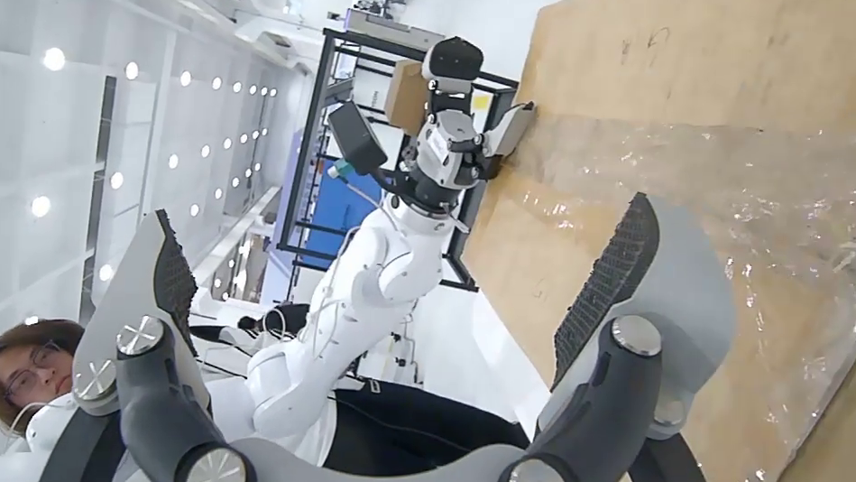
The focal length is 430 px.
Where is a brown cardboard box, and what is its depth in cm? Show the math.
Location: (407, 97)
Edge pixels: (400, 128), (415, 62)
Apparent size = √((415 - 400)² + (128 - 62)²) = 68 px
Physical size ≈ 23.4 cm
Depth = focal length × physical size / apparent size = 430 × 23.4 / 68 = 148.0 cm
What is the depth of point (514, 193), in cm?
35.4
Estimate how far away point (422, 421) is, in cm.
101.5
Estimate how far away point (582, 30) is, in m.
0.295
